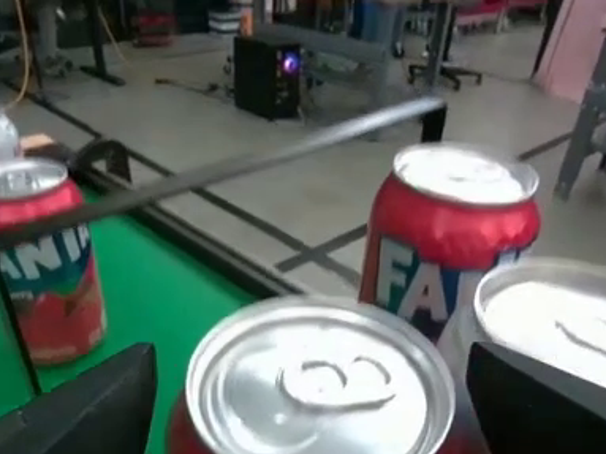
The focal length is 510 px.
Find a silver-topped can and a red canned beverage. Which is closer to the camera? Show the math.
Silver-topped can: at (603, 356), depth ≈ 11.0 cm
Red canned beverage: at (317, 435), depth ≈ 8.7 cm
Compare the depths: 8.7 < 11.0
Closer to the camera: red canned beverage
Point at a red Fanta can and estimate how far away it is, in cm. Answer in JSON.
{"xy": [445, 238], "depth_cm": 18.1}
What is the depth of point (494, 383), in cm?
9.6
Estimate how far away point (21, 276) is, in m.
0.292
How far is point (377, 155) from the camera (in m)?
2.728
